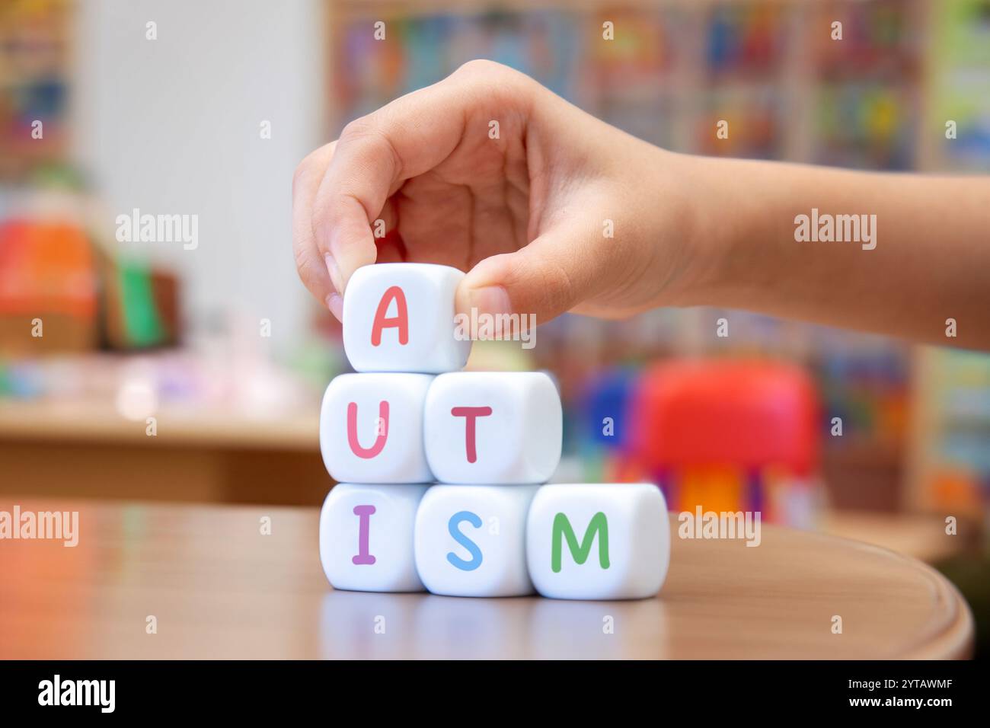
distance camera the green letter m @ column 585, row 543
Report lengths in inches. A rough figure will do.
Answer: About 15 in from the camera.
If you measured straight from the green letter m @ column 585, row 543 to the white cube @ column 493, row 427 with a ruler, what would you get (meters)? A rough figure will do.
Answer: That's roughly 0.03 m.
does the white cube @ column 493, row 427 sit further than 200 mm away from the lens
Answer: Yes
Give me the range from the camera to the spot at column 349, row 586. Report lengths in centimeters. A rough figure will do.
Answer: That's 38 cm.
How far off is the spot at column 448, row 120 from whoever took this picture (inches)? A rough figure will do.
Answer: About 17 in.
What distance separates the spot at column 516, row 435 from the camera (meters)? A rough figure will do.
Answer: Depth: 0.37 m.
